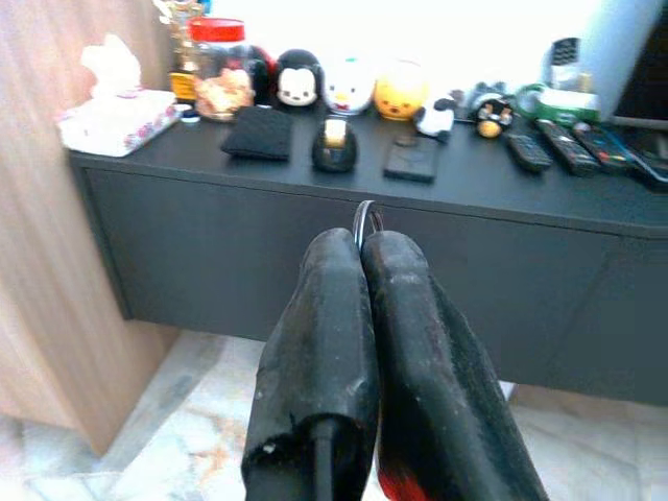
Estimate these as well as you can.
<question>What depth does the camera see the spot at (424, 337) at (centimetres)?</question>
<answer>approx. 6.0 centimetres</answer>
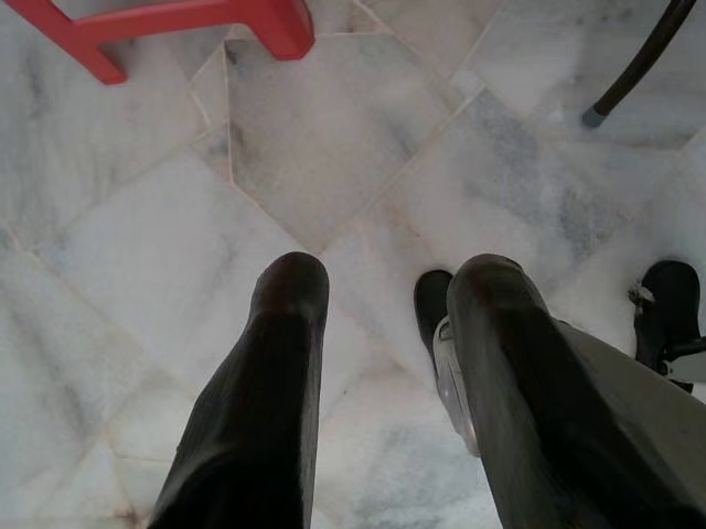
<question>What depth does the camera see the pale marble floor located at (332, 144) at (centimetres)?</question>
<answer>approx. 64.6 centimetres</answer>
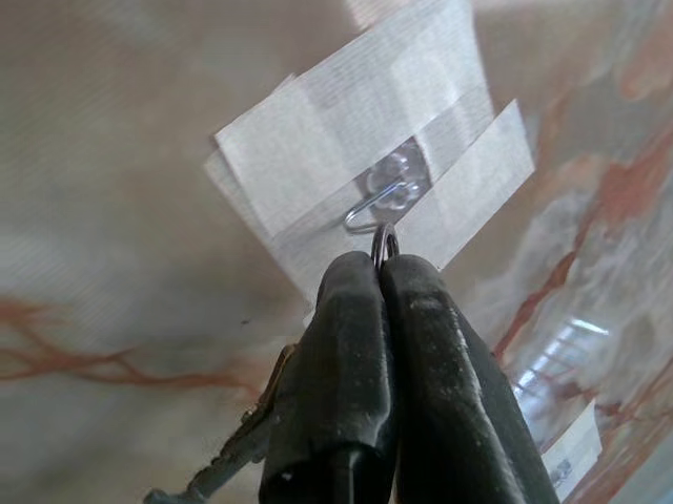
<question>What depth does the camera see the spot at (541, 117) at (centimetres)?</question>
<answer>approx. 16.2 centimetres</answer>
